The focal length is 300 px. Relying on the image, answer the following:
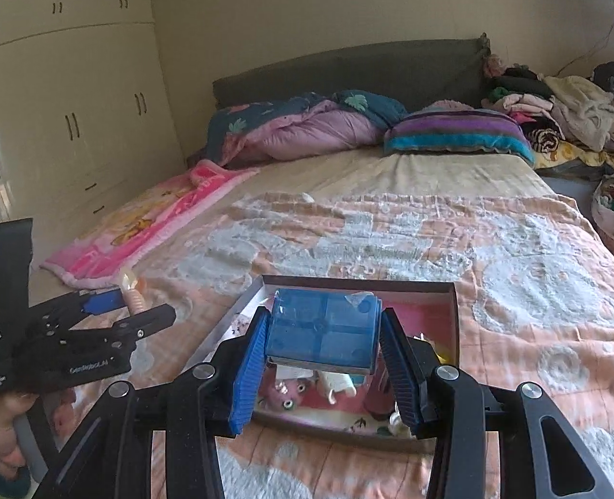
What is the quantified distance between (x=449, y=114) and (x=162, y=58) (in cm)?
281.9

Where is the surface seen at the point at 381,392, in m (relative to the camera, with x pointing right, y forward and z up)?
(0.072, 0.260, -0.141)

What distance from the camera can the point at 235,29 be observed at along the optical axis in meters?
1.981

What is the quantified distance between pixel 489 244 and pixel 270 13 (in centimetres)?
245.0

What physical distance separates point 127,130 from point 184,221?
6.678 ft

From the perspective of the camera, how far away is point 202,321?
0.447 metres

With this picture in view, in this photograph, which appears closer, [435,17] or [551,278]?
[551,278]

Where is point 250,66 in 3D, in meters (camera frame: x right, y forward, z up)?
(-0.507, 2.126, 1.546)

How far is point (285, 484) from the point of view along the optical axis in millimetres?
217

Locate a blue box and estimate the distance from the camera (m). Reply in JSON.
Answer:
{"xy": [325, 333], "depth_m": 0.112}

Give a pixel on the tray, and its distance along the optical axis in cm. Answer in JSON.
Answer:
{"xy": [453, 312], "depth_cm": 33.0}

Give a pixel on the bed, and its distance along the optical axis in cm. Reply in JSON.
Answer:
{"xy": [544, 312], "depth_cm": 30.1}

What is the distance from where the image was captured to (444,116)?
102.8cm

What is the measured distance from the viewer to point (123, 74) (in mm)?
1984

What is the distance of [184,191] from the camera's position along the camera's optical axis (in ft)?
4.146

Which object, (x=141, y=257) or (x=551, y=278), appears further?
(x=141, y=257)

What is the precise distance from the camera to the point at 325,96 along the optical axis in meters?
1.401

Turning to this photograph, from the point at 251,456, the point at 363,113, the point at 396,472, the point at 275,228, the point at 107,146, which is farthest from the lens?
the point at 107,146

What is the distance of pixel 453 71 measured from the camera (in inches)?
59.19

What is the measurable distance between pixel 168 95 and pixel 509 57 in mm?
3080

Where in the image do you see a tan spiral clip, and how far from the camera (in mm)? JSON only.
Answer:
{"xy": [136, 297], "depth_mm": 236}
